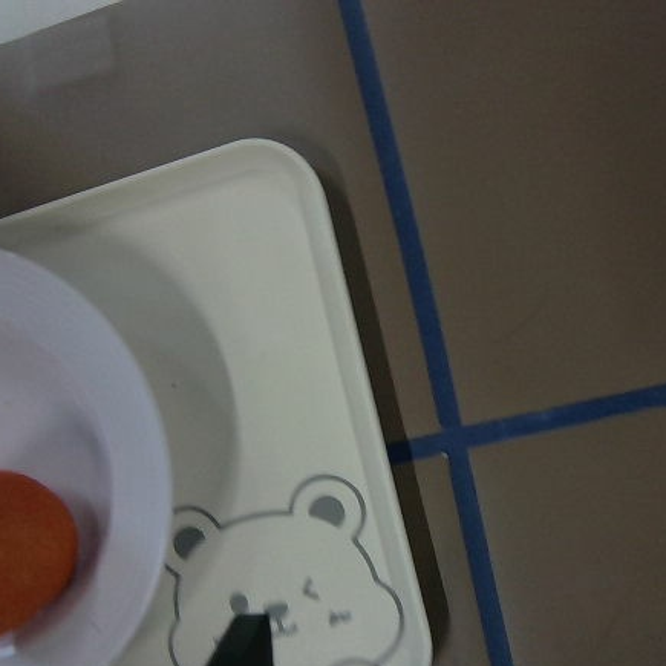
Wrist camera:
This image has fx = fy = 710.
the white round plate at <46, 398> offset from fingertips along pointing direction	19cm
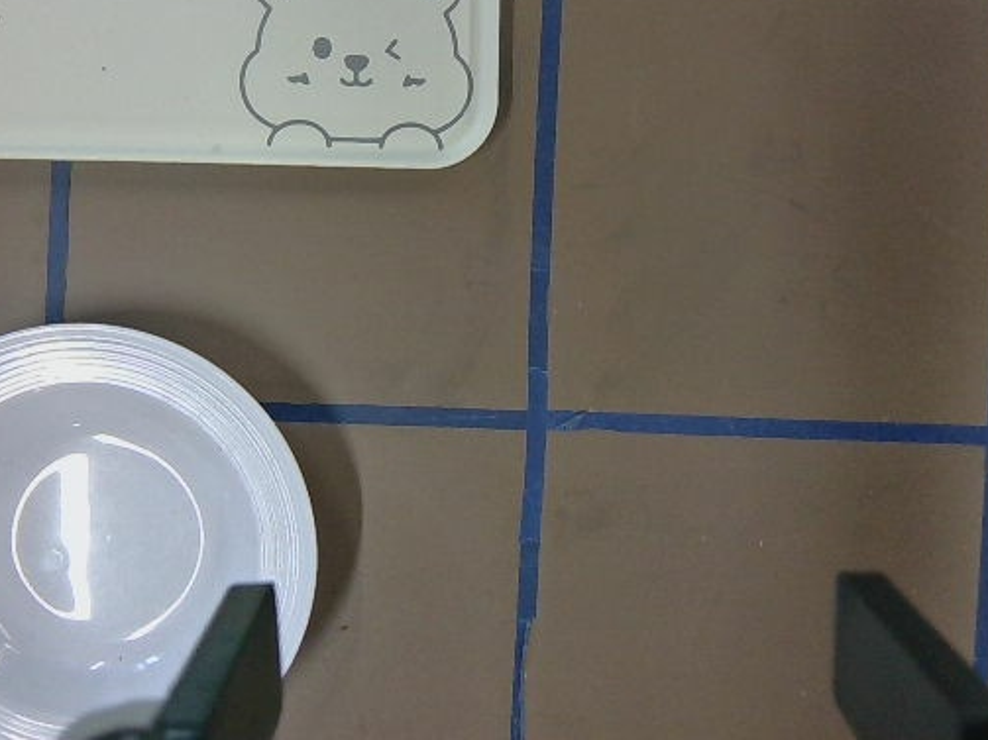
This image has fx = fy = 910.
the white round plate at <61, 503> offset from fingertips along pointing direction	29cm
